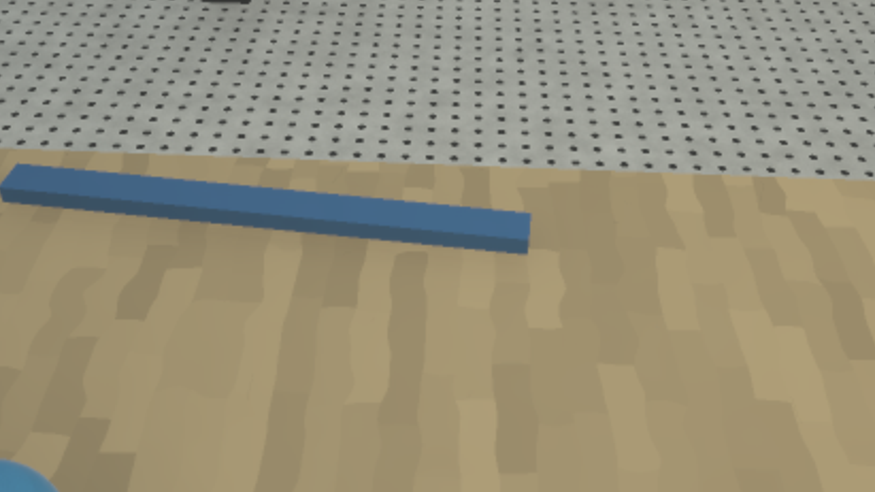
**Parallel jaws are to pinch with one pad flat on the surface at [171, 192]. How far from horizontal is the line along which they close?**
89 deg

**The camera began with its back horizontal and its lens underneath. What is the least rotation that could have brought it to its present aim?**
48 deg

